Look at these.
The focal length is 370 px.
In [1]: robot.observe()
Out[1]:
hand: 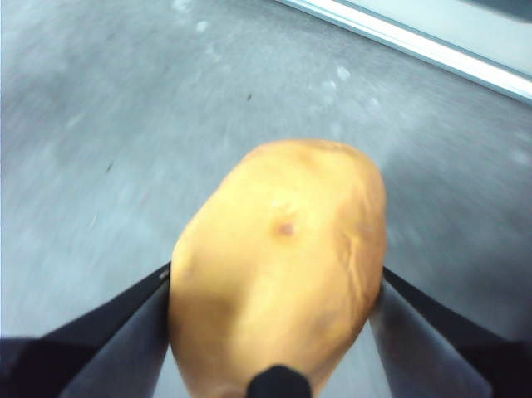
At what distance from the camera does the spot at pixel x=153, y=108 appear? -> 0.301 m or so.
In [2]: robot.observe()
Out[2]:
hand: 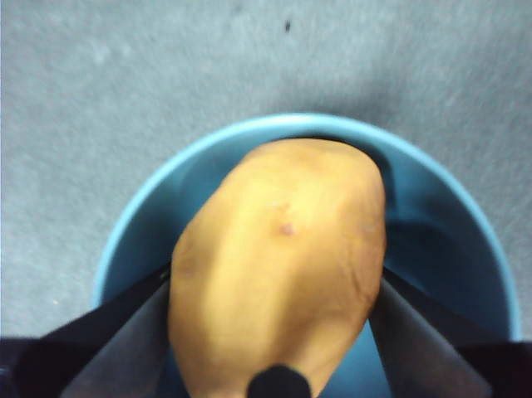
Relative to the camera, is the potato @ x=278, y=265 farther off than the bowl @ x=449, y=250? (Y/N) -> N
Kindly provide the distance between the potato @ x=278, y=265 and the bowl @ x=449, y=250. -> Somewhere around 0.070 m.
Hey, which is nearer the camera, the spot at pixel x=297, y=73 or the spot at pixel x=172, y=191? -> The spot at pixel x=172, y=191 sits closer.
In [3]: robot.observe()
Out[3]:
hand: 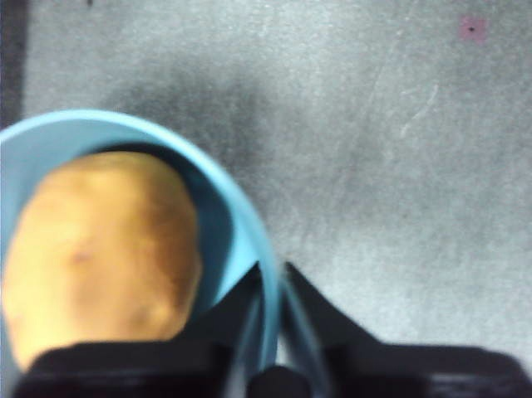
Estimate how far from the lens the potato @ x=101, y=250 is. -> 0.112 m, roughly.
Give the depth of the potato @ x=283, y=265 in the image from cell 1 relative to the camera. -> Estimated at 0.087 m.
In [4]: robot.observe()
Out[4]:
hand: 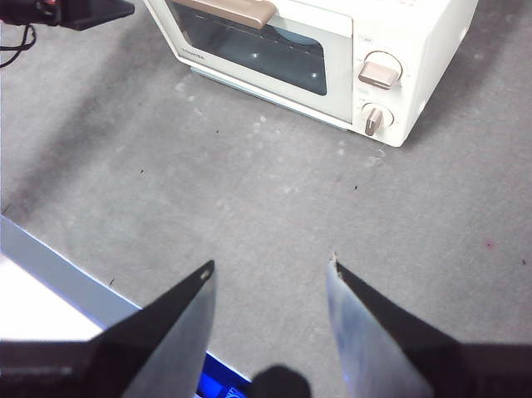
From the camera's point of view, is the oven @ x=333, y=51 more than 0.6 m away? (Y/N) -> N
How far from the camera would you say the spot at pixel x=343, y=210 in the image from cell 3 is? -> Close to 0.162 m.
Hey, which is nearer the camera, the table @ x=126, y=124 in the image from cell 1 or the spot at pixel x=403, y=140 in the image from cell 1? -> The spot at pixel x=403, y=140 in the image from cell 1 is closer to the camera.
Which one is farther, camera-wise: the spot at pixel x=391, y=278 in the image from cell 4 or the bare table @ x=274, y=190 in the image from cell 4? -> the bare table @ x=274, y=190 in the image from cell 4
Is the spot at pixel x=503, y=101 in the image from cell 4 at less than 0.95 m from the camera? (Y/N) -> Y
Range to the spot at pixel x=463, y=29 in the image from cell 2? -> About 0.166 m from the camera.
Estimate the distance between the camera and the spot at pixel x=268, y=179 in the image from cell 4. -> I'd estimate 0.504 m.
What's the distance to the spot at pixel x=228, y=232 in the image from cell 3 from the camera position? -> It's roughly 0.148 m from the lens.
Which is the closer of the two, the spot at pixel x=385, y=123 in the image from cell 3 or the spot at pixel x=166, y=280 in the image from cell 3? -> Going with the spot at pixel x=166, y=280 in the image from cell 3.
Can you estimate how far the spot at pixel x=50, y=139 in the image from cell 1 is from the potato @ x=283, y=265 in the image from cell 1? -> Roughly 0.309 m.
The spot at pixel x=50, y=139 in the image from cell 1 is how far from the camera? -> It's roughly 0.320 m from the lens.
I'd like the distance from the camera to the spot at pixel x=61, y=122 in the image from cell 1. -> I'd estimate 0.321 m.
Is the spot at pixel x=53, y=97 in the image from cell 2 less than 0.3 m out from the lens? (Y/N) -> Y
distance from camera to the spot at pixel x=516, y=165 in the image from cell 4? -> Somewhere near 0.450 m.
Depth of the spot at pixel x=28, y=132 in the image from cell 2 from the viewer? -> The spot at pixel x=28, y=132 in the image from cell 2 sits about 0.181 m away.
